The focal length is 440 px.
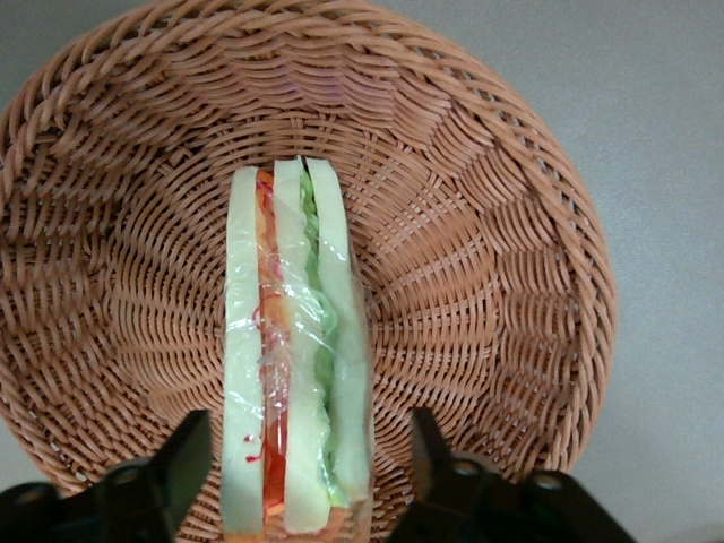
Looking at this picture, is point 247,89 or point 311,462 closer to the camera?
point 311,462

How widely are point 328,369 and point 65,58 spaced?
0.498ft

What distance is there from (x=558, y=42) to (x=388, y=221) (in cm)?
10.9

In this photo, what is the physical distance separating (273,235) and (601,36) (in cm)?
16.7

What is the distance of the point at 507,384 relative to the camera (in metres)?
0.23

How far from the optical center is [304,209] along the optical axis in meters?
0.17

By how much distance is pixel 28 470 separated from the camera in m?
0.30

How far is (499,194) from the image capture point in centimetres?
18.6

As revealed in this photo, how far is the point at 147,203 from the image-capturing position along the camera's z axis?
0.22m

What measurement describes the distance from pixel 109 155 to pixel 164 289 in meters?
0.07

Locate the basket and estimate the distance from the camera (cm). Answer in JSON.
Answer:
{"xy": [508, 239], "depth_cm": 19.9}

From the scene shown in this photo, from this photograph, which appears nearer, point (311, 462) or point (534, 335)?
point (311, 462)

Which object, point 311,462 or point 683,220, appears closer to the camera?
point 311,462

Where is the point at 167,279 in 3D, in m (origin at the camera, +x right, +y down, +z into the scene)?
(-0.105, 0.001, 0.234)

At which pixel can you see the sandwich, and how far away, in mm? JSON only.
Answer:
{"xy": [295, 350], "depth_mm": 148}

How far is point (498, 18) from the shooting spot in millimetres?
193

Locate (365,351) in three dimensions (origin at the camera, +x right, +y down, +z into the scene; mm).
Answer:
(0, 27, 160)

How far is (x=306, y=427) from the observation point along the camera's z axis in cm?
13.6

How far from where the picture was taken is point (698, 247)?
21.7 centimetres
